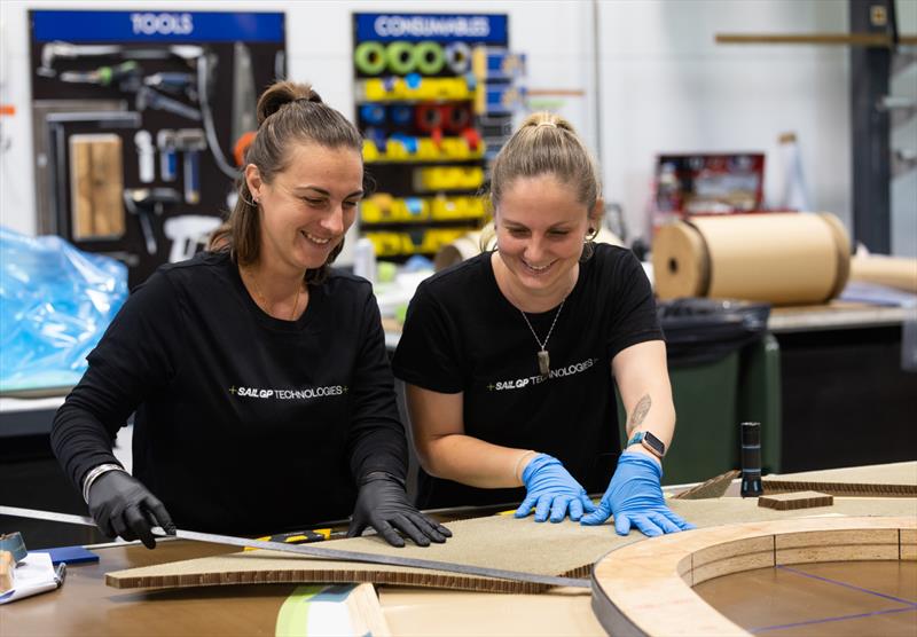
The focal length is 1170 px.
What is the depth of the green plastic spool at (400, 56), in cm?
610.9
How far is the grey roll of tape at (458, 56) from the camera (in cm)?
618.0
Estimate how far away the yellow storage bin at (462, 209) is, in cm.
624.4
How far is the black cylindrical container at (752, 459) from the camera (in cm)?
206.2
